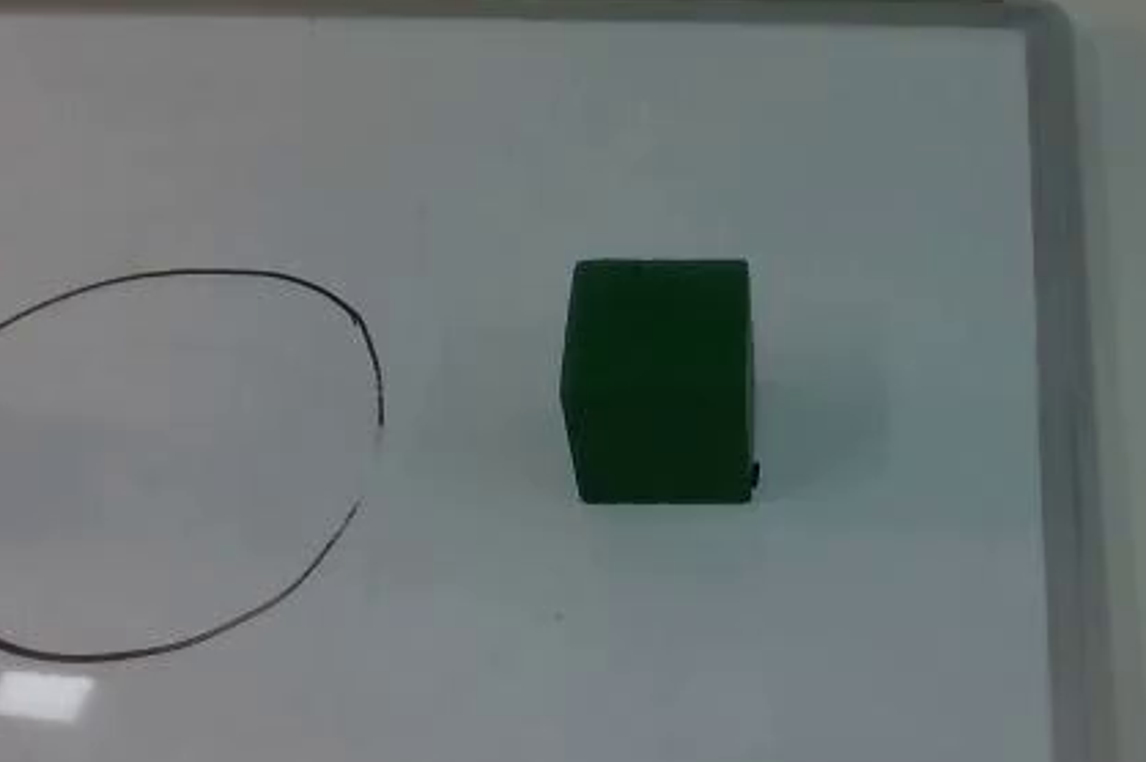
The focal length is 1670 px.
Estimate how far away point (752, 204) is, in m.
0.547
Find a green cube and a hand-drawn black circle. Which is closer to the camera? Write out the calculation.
Green cube: at (659, 338), depth ~ 43.9 cm
Hand-drawn black circle: at (174, 272), depth ~ 53.5 cm
Compare the depths: 43.9 < 53.5
Closer: green cube
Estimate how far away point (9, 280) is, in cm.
53.5
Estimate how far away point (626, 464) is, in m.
0.454
